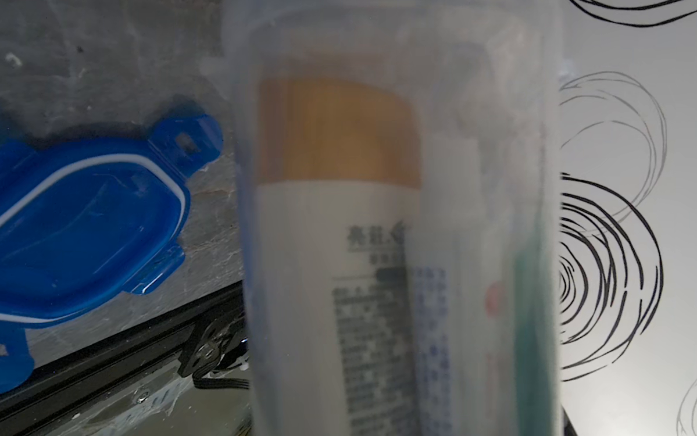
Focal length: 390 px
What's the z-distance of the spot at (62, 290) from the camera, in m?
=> ~0.184 metres
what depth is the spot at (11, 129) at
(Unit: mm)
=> ~133 millimetres
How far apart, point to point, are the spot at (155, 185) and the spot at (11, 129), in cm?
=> ~5.3 centimetres
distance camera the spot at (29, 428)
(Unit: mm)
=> ~240 millimetres
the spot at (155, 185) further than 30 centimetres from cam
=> No
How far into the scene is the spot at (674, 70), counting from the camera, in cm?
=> ~45.1 centimetres
